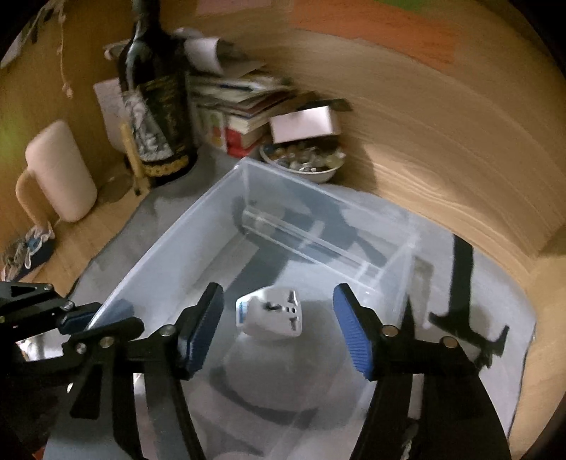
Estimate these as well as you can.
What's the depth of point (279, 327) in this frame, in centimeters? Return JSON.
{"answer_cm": 14.3}
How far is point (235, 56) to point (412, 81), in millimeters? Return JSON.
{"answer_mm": 238}
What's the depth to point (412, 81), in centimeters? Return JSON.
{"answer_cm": 17.6}
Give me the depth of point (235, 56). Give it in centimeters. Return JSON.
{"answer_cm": 22.9}
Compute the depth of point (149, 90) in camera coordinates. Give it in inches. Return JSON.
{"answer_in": 5.7}
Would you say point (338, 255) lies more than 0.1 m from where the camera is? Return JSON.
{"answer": true}
